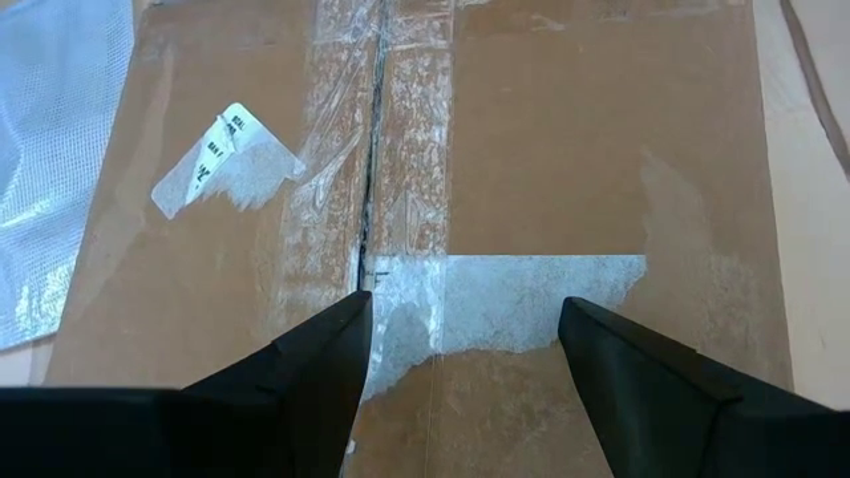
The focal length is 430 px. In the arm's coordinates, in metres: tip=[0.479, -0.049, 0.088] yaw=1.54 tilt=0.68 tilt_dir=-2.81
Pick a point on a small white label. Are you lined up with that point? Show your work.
Small white label: pixel (221, 159)
Spot straight below the gripper: (469, 318)
Offset right in the picture ≈ -0.078 m
Offset up in the picture ≈ 0.052 m
Picture right, in the arm's axes = (cos(yaw), sin(yaw)) = (cos(1.54), sin(1.54)) = (0.031, 1.000)
Picture up, in the arm's axes = (-sin(yaw), cos(yaw)) = (-1.000, 0.031)
Move = offset right * picture right + offset up * picture up = -0.078 * (0.031, 1.000) + 0.052 * (-1.000, 0.031) = (-0.054, -0.076) m
Goal = tip + move = (0.479, -0.049) + (-0.054, -0.076) = (0.425, -0.125) m
Distance to move = sqrt((-0.054)^2 + (-0.076)^2) = 0.093 m
Lined up (within 0.02 m)? 0.093 >= 0.02, so no
